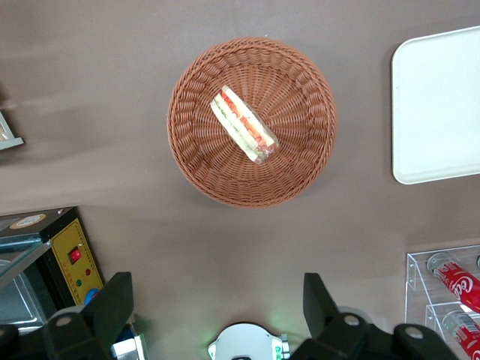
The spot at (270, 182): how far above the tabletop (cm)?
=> ~2.0 cm
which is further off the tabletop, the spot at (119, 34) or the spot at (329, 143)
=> The spot at (329, 143)
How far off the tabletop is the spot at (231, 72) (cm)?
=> ~1.5 cm
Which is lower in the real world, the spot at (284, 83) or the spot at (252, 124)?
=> The spot at (284, 83)
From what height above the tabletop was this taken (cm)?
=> ~56.1 cm
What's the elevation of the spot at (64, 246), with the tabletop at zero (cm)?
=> ~7.2 cm
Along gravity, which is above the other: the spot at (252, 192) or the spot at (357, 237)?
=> The spot at (252, 192)
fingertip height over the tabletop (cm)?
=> ~42.6 cm
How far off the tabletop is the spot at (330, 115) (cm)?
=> ~5.7 cm
